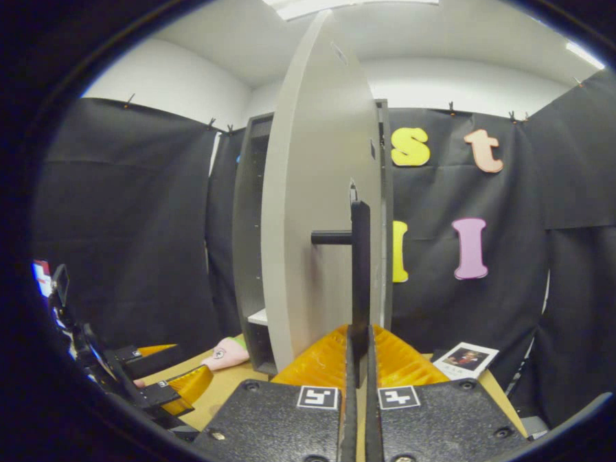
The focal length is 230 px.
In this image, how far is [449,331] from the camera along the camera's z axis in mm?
735

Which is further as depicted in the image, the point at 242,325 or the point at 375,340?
the point at 242,325

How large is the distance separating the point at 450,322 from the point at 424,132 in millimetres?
1045

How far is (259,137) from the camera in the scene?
0.495 meters

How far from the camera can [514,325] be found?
58.3 centimetres

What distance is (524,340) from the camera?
536 millimetres

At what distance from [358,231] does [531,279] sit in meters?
1.072

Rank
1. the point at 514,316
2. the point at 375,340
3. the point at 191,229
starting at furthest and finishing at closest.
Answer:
the point at 191,229 > the point at 514,316 > the point at 375,340

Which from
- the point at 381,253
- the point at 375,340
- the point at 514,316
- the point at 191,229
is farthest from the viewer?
the point at 191,229

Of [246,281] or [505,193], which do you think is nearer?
[246,281]

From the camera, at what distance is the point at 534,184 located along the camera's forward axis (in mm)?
600

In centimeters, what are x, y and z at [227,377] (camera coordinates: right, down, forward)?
(-32.2, 56.0, 57.4)

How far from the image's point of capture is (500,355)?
1.940 feet

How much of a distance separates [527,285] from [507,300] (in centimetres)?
13.1

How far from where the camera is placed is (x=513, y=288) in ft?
2.020

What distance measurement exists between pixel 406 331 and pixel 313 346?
941 mm

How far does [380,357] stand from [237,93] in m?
2.341

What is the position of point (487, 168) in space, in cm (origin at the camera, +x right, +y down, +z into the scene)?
(79.9, -35.1, 72.8)

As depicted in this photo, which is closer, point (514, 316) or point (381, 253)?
point (381, 253)

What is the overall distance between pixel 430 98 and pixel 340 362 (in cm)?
138.4

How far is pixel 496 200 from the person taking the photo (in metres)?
0.692

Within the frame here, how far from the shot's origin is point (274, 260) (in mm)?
119

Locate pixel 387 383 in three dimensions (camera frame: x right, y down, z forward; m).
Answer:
(0.028, 0.070, 0.064)
